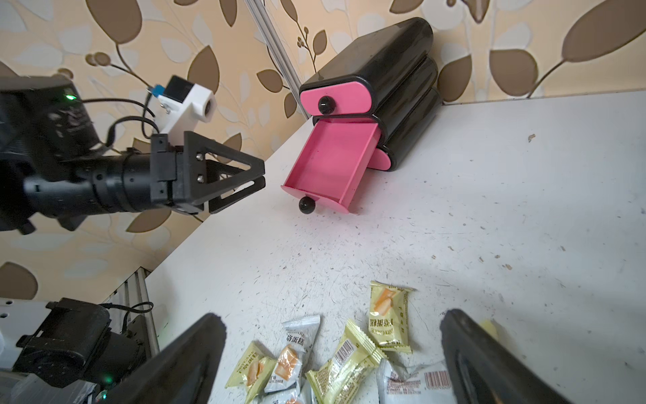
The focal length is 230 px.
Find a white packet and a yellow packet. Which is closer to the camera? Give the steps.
White packet: pixel (301, 329), depth ≈ 31.1 cm
Yellow packet: pixel (389, 298), depth ≈ 26.8 cm
Compare the depths: 26.8 < 31.1
Answer: yellow packet
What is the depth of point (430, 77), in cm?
44.6
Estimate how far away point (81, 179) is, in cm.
21.5
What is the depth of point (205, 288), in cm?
46.6
